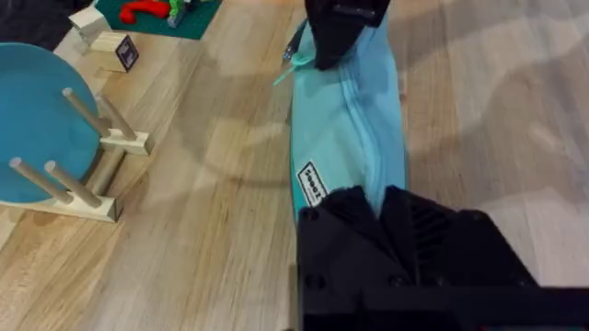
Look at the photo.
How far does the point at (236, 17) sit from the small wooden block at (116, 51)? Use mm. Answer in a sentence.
Taking depth into account, the small wooden block at (116, 51) and the point at (236, 17) are 146 millimetres apart.
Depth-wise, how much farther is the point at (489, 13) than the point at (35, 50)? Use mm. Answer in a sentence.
Taking the point at (35, 50) as the reference, the point at (489, 13) is farther away by 159 millimetres.
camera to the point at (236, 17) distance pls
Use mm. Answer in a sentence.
The camera sees the point at (236, 17) at a depth of 414 millimetres.
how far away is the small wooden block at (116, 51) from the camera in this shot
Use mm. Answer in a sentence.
The camera sees the small wooden block at (116, 51) at a depth of 346 millimetres.
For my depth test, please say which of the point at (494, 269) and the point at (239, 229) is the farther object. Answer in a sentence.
Out of the point at (494, 269) and the point at (239, 229), the one further from the camera is the point at (239, 229).
